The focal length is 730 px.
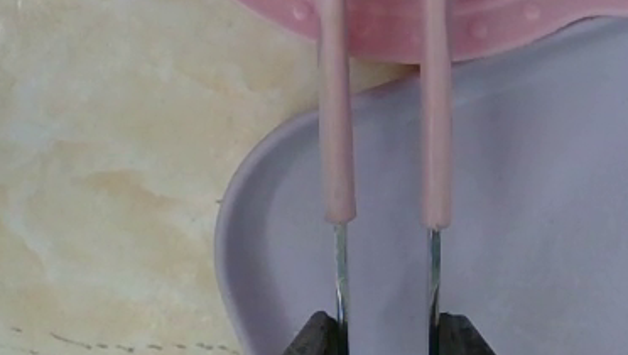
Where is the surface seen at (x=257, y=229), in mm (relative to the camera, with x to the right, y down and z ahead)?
(-13, 13, 179)

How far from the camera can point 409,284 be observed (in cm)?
17.8

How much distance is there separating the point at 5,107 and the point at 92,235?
35mm

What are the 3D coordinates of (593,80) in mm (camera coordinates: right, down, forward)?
(67, -23, 169)

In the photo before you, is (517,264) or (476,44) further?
(517,264)

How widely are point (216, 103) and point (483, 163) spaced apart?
0.064 meters

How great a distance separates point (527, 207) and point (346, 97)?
5.5 centimetres

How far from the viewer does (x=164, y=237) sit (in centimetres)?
18.2

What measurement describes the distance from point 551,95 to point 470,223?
0.036m

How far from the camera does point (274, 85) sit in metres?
0.175

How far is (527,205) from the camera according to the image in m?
0.174

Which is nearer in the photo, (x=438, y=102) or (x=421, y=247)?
(x=438, y=102)

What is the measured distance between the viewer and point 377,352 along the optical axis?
0.181 m

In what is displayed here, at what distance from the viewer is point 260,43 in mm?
174

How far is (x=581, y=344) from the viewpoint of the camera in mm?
177

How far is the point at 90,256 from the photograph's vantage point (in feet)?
0.604

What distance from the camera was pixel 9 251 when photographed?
18.5cm

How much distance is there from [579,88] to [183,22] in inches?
3.69

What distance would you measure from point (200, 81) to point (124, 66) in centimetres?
1.7

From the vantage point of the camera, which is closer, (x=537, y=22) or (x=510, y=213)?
(x=537, y=22)

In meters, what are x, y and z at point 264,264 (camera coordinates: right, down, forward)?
(-0.012, 0.021, 0.180)
